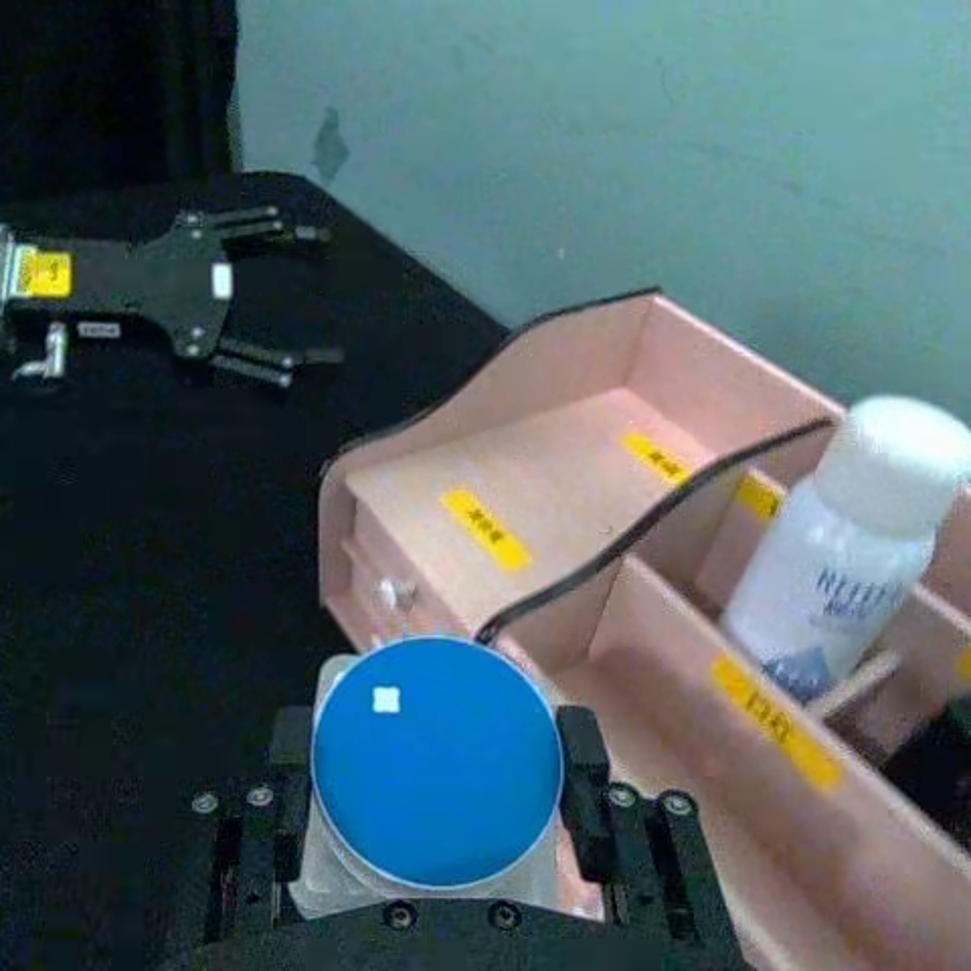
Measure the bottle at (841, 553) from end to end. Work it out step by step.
Physical span ≈ 9.7 cm
Edge pixels: (763, 668), (940, 411)
Span in the image = sqrt((940 - 763)^2 + (668 - 411)^2) = 312 px
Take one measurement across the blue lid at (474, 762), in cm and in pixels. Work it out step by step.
Physical span ≈ 4.6 cm
Edge pixels: (314, 762), (561, 762)
Span in the image = 561 - 314 = 247 px
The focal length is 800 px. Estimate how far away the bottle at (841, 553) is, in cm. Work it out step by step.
Distance from the camera = focal length * physical span / span in the image = 800 * 9.7 / 312 = 24.9 cm
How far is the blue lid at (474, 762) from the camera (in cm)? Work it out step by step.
Distance from the camera = focal length * physical span / span in the image = 800 * 4.6 / 247 = 14.9 cm
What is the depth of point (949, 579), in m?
0.306
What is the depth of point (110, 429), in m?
0.494
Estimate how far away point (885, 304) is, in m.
0.392
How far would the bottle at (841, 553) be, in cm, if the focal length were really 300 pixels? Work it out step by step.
Distance from the camera = focal length * physical span / span in the image = 300 * 9.7 / 312 = 9.3 cm
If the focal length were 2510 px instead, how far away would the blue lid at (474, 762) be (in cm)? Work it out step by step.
Distance from the camera = focal length * physical span / span in the image = 2510 * 4.6 / 247 = 46.7 cm
